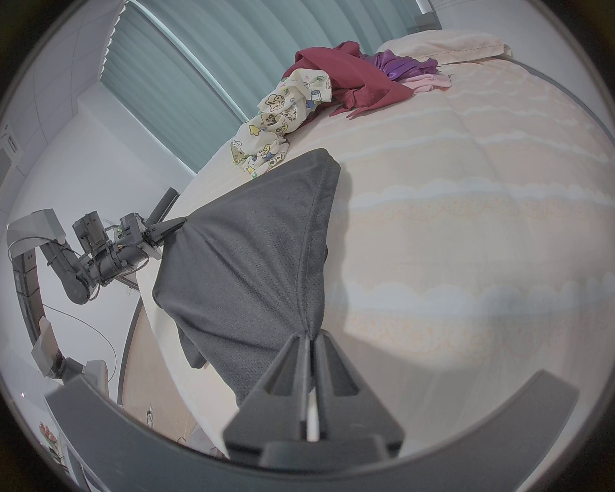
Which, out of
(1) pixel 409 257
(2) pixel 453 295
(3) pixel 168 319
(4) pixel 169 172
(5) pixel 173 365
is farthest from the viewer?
(4) pixel 169 172

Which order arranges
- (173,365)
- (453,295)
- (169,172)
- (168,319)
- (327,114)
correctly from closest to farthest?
(453,295), (173,365), (168,319), (327,114), (169,172)

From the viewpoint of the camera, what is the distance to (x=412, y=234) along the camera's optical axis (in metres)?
0.095

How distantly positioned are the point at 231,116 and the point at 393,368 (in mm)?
2151

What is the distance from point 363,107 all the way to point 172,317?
1.427 feet

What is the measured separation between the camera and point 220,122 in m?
1.482

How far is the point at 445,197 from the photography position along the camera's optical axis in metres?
0.093

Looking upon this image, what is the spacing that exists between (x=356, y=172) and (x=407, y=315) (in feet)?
0.439

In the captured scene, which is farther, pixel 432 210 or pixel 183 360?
pixel 183 360

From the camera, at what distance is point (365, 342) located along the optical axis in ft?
0.259

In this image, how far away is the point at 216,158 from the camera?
3.307 ft

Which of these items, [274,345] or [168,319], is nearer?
[274,345]

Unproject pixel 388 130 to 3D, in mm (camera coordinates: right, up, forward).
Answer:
(100, 140, 164)

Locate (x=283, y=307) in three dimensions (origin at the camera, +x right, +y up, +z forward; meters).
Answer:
(-0.014, -0.038, 0.101)

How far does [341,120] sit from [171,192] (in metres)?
2.897

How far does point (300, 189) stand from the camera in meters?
0.137

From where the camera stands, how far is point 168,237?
0.806 feet

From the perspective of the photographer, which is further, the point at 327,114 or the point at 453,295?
the point at 327,114

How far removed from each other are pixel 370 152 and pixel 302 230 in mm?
122

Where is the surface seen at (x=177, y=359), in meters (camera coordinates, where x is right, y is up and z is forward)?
(-0.166, -0.145, 0.153)

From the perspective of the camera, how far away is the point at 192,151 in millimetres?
1928

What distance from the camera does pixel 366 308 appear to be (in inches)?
3.48

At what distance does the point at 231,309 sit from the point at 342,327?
0.087 meters
